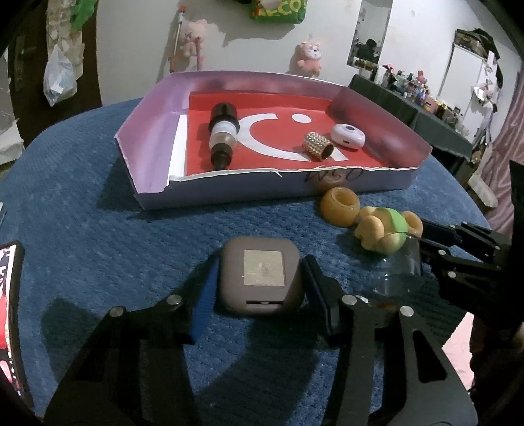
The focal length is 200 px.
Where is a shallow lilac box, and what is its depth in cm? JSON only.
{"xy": [153, 198], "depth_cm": 12.9}
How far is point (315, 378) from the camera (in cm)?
8.1
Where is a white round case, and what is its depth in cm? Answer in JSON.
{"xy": [347, 136], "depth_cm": 24.4}
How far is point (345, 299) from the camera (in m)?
0.074
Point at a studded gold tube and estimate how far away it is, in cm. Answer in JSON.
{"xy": [318, 146], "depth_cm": 21.3}
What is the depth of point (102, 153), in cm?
19.3
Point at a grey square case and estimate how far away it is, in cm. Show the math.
Pixel: (260, 273)
Edge pixels: (220, 275), (300, 275)
Size in pixels = 300 - 220 = 80 px
Real size ≈ 4.4 cm
Distance from the camera = focal length × real size / size in pixels = 200 × 4.4 / 80 = 11.0 cm
